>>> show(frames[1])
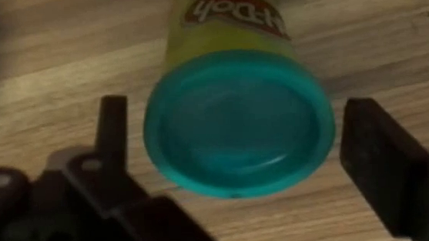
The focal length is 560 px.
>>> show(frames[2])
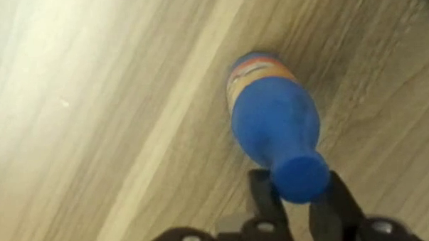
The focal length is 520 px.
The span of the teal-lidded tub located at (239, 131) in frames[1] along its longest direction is 0.065 metres.
